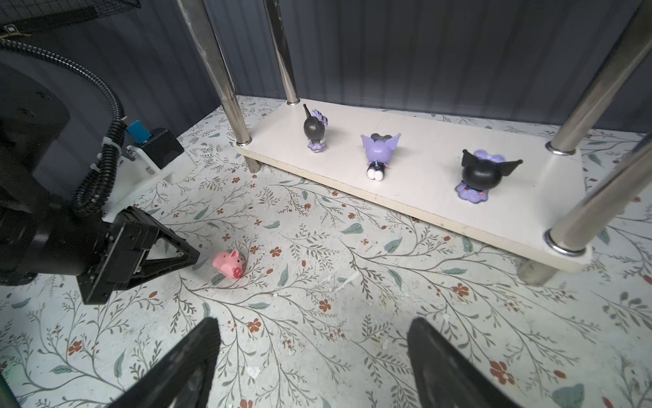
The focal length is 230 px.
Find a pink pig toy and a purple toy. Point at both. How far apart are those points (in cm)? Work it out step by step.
Pink pig toy: at (227, 262), depth ≈ 30.6 cm
Purple toy: at (379, 145), depth ≈ 31.0 cm
Difference across the image ≈ 25.1 cm
Depth difference = 31.0 - 30.6 = 0.4 cm
Straight-line distance = √(difference across the image² + depth difference²) = √(25.1² + 0.4²) = 25.1 cm
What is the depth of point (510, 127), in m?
0.46
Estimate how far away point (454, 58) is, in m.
0.47
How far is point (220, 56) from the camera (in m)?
0.34
